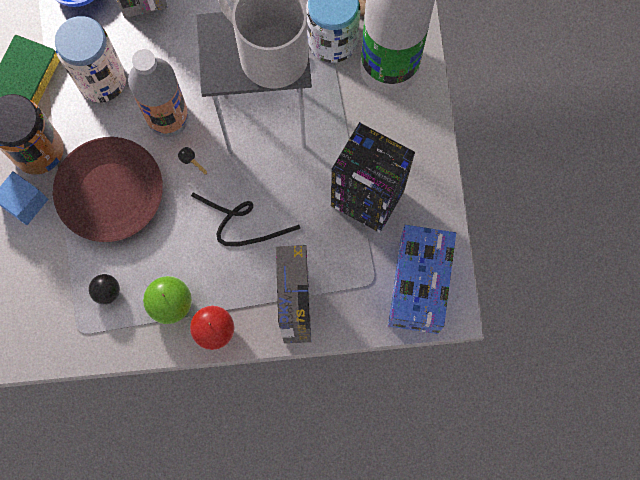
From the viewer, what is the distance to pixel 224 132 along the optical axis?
1.34 m

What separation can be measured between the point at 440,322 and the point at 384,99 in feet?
1.18

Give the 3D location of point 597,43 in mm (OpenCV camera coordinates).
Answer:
(704, -498, 2478)

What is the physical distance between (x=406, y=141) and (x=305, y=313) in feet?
1.21

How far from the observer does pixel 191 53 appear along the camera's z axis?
147.2 cm

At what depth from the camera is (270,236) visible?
1.40 m

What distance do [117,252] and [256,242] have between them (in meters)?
0.20

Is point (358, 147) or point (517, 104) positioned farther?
point (517, 104)

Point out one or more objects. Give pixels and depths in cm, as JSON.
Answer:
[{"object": "box", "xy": [370, 177], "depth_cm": 123.9}]

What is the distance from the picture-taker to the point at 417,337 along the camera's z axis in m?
1.37

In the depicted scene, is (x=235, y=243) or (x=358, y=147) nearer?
(x=358, y=147)

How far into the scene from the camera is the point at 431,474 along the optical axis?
2.23 m

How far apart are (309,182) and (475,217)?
3.365 feet

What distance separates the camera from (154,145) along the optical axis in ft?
4.71

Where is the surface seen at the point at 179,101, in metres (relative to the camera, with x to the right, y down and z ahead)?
(-0.196, -0.193, 1.362)

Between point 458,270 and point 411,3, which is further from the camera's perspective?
point 458,270

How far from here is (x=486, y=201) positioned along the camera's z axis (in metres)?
2.38

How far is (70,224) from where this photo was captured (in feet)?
4.55
